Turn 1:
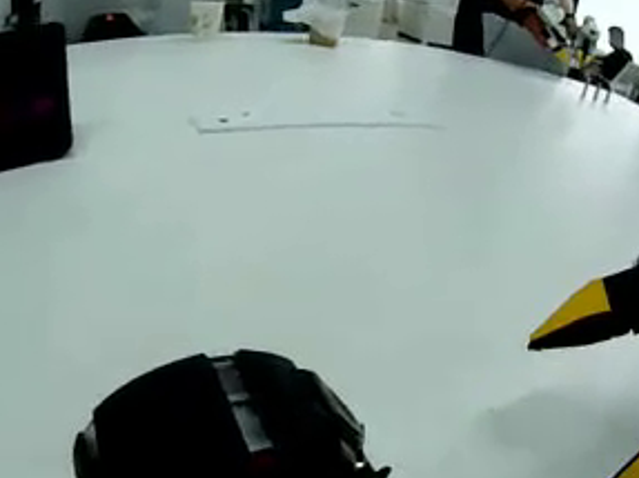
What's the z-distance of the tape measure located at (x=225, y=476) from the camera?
about 10.0 cm
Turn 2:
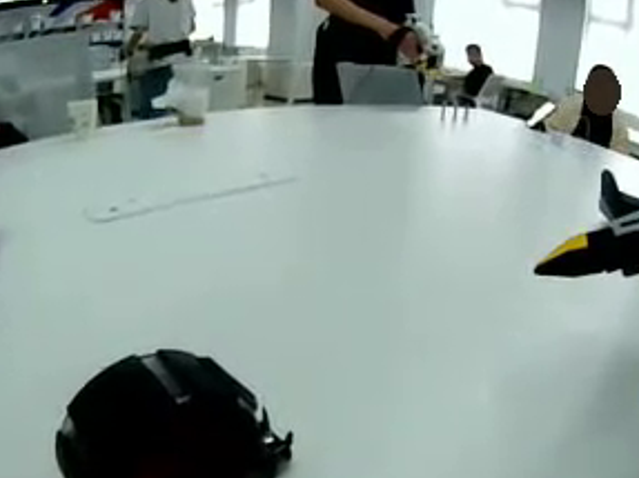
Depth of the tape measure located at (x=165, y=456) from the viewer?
about 14.9 cm
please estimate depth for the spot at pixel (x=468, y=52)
about 468.7 cm
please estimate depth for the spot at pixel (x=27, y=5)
about 525.8 cm
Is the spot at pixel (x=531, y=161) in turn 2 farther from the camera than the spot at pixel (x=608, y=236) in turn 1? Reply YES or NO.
YES
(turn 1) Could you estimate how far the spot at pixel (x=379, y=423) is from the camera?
about 21.6 cm
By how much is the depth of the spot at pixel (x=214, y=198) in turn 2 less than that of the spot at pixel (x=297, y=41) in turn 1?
42.1 cm
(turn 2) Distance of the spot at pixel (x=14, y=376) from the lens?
about 27.1 cm
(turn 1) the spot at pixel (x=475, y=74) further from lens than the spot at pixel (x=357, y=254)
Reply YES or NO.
YES
